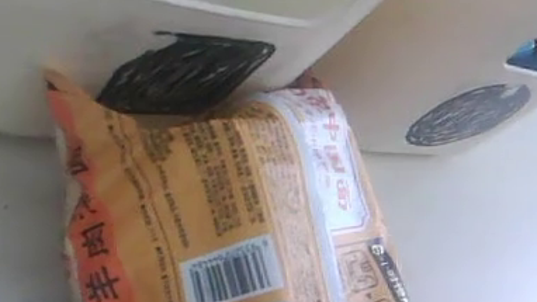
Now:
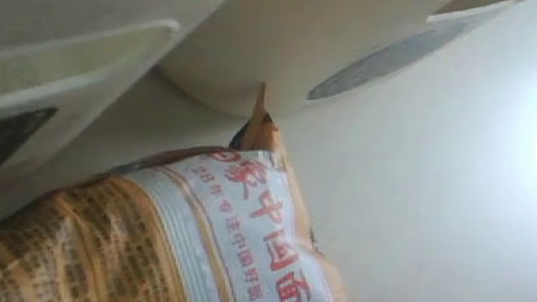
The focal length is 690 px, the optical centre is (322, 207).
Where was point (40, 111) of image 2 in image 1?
[267, 46]
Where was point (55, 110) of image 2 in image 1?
[274, 50]
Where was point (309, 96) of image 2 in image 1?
[408, 134]
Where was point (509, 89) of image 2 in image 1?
out of view
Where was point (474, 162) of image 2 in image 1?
[529, 235]
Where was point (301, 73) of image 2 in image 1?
[408, 103]
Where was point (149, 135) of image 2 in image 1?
hidden
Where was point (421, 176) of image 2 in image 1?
[485, 231]
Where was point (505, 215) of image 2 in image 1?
out of view
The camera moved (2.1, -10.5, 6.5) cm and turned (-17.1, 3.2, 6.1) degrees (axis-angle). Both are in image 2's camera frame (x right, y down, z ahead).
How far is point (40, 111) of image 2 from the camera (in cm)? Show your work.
In image 1: (267, 46)
Lens distortion: small
Without the rotation = (267, 46) rotated by (17.1, -3.2, -6.1) degrees = (187, -187)
Parallax in y = -187 − 111 = -298 px
Pixels from centre = -187 − 207 = -394 px
Depth = (focal length × move down − pixels from centre × move ahead) ÷ parallax = (690 × (-10.5) − (-394) × 6.5) ÷ (-298) = (-7245 − (-2561)) ÷ (-298) = -4684 ÷ (-298) = 15.7 cm
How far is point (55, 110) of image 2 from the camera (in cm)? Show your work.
In image 1: (274, 50)
Lens distortion: small
Without the rotation = (274, 50) rotated by (17.1, -3.2, -6.1) degrees = (196, -182)
Parallax in y = -182 − 110 = -292 px
Pixels from centre = -182 − 207 = -389 px
Depth = (focal length × move down − pixels from centre × move ahead) ÷ parallax = (690 × (-10.5) − (-389) × 6.5) ÷ (-292) = (-7245 − (-2528.5)) ÷ (-292) = -4716.5 ÷ (-292) = 16.2 cm
